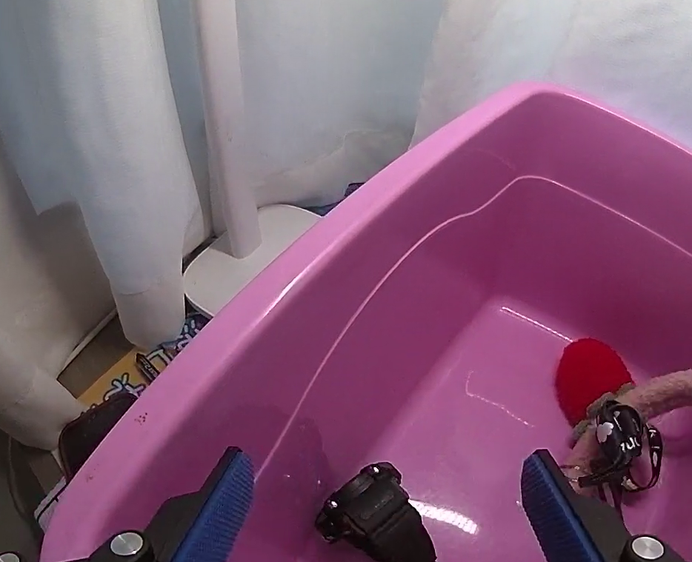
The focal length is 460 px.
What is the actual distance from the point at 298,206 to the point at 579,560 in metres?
0.395

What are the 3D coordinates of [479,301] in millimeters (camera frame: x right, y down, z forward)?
(103, 15, 342)

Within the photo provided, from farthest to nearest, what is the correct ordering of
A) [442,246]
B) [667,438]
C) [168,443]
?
1. [667,438]
2. [442,246]
3. [168,443]

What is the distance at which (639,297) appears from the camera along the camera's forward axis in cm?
27.7

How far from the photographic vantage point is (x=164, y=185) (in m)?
0.267

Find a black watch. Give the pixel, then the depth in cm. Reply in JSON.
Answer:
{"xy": [417, 545], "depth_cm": 19.8}

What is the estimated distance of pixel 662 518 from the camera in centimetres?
22.3

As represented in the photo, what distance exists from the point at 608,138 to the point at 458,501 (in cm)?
25.0

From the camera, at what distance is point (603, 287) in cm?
29.4

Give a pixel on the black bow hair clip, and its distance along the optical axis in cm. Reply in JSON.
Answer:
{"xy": [621, 441], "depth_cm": 22.1}

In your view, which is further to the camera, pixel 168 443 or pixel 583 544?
pixel 168 443

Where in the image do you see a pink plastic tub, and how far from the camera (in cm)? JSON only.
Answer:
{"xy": [313, 286], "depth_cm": 14.5}

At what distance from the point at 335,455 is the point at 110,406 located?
19.3 centimetres

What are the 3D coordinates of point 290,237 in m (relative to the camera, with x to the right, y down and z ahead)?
(-0.049, -0.039, 0.405)

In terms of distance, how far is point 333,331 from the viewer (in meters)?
0.169

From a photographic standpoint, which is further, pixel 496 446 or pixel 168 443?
pixel 496 446

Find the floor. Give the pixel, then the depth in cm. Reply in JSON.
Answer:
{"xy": [121, 389], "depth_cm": 32.0}

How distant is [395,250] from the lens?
187 millimetres

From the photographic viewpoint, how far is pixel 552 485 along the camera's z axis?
0.087 meters

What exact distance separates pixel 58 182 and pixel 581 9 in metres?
0.350

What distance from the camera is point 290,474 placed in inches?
7.14
